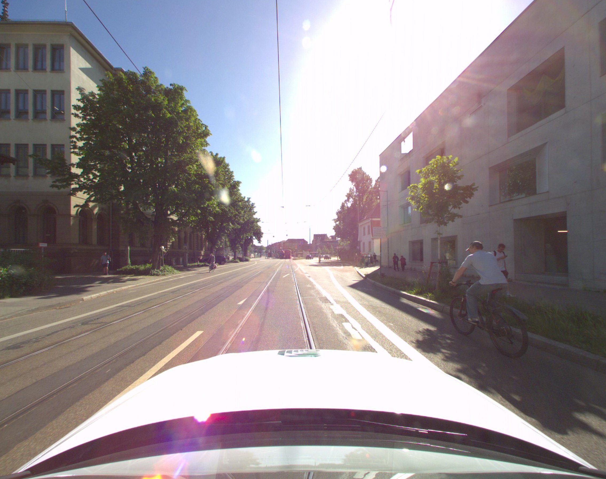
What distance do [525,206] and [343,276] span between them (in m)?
10.9

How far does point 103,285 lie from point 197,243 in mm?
34605

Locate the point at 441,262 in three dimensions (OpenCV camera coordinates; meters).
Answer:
(4.88, 0.84, 9.30)

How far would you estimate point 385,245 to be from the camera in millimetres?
30645

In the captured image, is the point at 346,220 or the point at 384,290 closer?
the point at 384,290

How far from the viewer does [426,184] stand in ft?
31.8

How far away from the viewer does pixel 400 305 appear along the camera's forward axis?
791 centimetres

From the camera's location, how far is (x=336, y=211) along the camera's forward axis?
2808 inches

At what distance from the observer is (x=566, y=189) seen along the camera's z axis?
10.8m

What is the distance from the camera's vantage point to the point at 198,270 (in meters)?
28.7

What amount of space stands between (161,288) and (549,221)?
64.6ft

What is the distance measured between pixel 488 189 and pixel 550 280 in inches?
226

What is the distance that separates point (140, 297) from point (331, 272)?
15.9 metres

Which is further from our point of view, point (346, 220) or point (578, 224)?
point (346, 220)

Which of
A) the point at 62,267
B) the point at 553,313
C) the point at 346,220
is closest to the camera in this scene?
the point at 553,313

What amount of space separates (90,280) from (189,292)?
10524mm

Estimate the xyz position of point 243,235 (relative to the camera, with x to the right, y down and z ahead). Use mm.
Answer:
(-12733, -810, 54773)

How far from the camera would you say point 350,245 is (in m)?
60.4

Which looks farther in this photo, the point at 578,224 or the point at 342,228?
the point at 342,228

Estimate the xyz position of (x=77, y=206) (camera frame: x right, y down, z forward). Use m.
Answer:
(-16.46, -2.34, 18.43)

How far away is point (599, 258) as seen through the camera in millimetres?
9600

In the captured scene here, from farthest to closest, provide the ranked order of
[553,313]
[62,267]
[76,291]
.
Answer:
[62,267] > [76,291] > [553,313]

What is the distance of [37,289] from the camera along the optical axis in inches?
426
